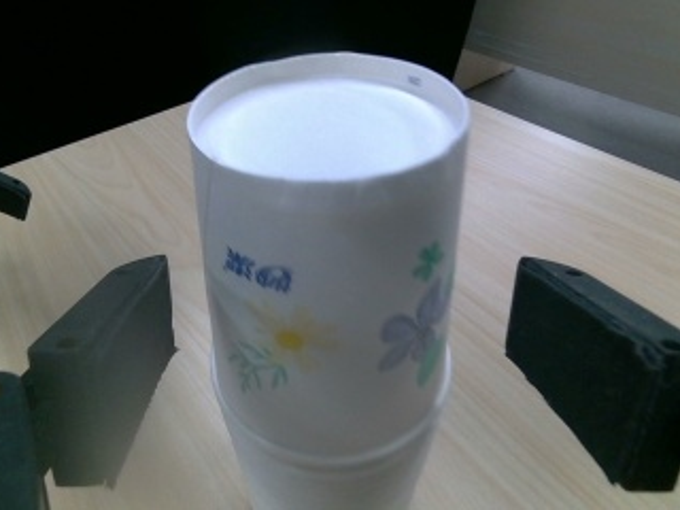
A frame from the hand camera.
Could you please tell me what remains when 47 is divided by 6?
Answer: The remainder is 5.
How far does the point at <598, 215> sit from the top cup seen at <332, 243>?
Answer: 33.9 centimeters.
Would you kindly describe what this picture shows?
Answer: The picture shows upside-down white cups with a floral print, stacked on a light wood-grain surface between two dark gripper fingers.
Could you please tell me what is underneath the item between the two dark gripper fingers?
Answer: A surface with a light wood grain is underneath it.
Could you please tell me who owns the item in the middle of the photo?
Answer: I'm sorry, but I can't tell who owns it from a photo.
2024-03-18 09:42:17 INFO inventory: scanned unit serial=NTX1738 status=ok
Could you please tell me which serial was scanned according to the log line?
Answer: The scanned serial was NTX1738.
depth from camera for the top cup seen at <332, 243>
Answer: 8.4 centimeters.
